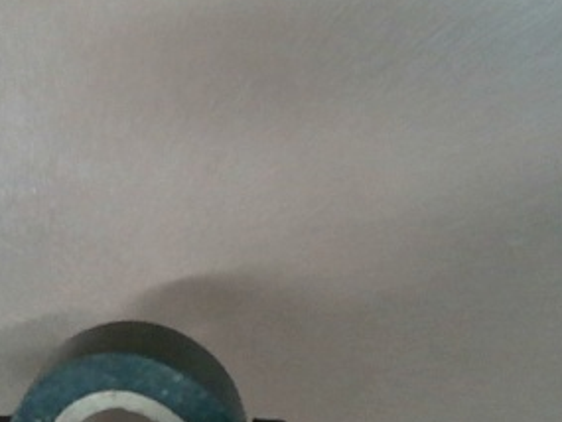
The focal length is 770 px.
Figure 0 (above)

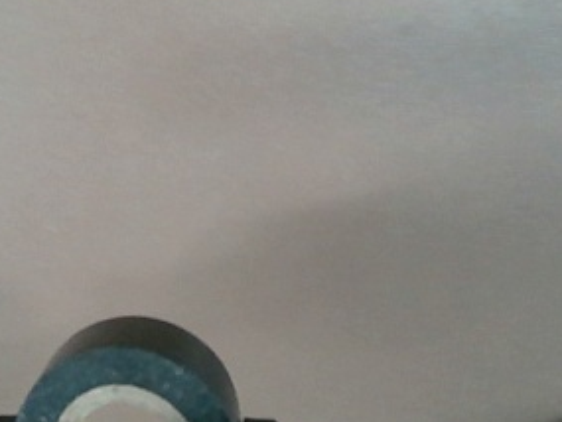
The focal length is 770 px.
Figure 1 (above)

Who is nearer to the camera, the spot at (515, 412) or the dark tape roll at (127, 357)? the dark tape roll at (127, 357)
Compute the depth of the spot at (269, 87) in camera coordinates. ~27.8 centimetres
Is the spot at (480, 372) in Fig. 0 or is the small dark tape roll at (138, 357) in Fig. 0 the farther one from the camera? the spot at (480, 372) in Fig. 0
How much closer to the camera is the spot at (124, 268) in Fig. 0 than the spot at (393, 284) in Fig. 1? 12.0 centimetres
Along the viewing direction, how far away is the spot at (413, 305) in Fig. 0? ~18.8 centimetres
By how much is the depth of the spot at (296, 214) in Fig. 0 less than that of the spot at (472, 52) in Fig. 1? 10.9 centimetres
